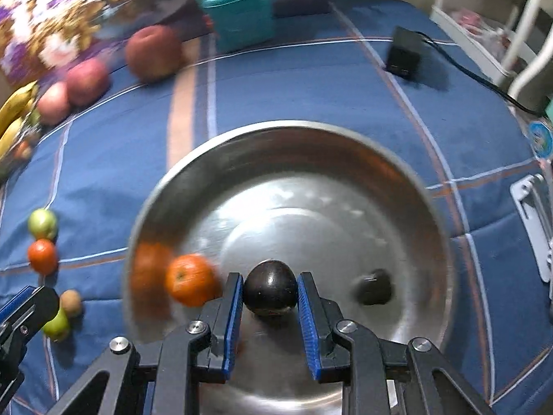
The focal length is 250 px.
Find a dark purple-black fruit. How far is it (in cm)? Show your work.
Location: (271, 285)
Endpoints: (270, 259), (270, 315)
Size in the image = 315 − 259 = 56 px
Actual size ≈ 2.7 cm
Distance = focal length × actual size / size in the image = 250 × 2.7 / 56 = 12.1 cm
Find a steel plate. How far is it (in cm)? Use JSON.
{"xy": [317, 198], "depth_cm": 19.3}
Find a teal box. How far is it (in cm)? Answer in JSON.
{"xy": [239, 9], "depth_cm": 21.6}
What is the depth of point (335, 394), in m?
0.140
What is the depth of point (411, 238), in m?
0.162
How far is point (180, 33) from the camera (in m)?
0.292
